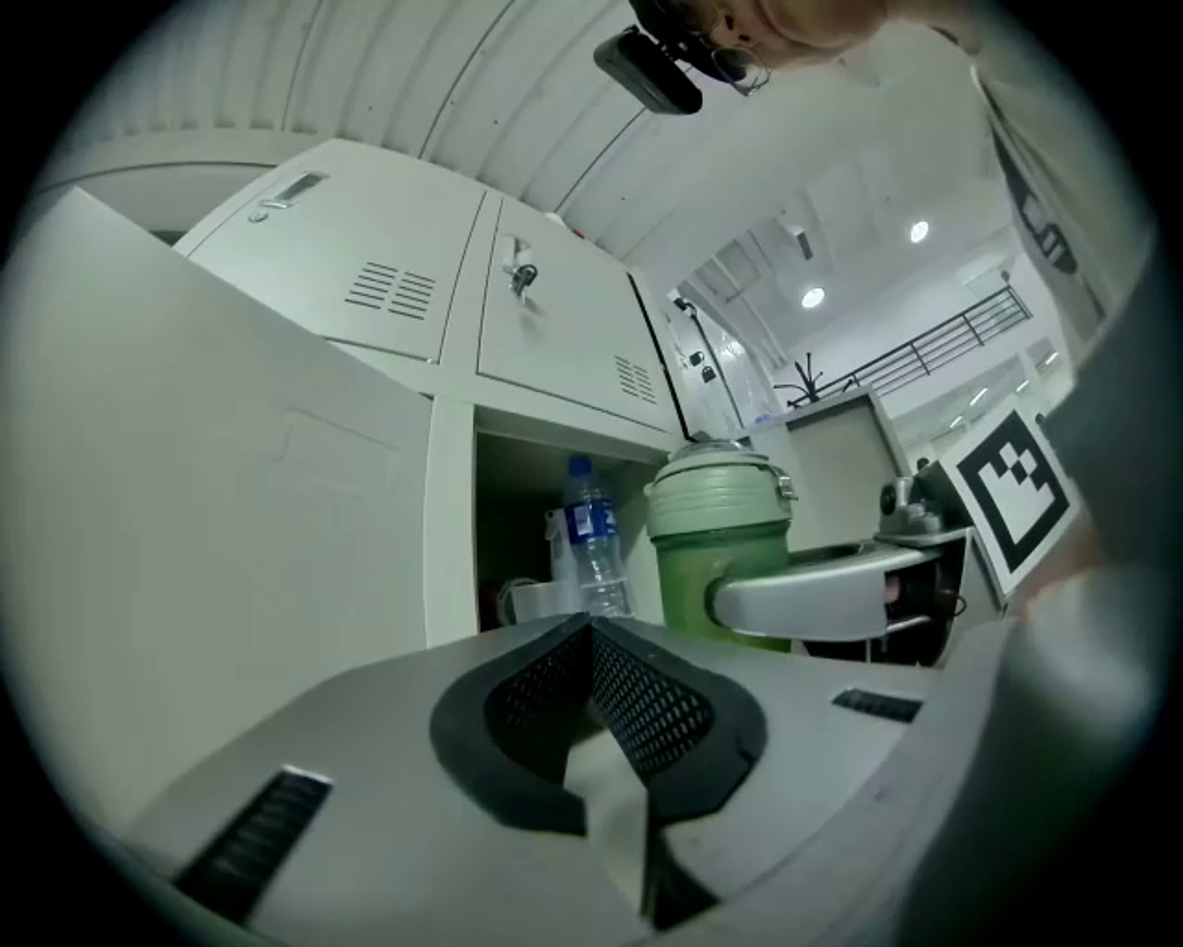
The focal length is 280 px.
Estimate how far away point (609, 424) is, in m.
0.291
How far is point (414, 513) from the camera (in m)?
0.146
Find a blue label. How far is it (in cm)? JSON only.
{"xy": [588, 520], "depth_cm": 32.8}
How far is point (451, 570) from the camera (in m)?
0.150
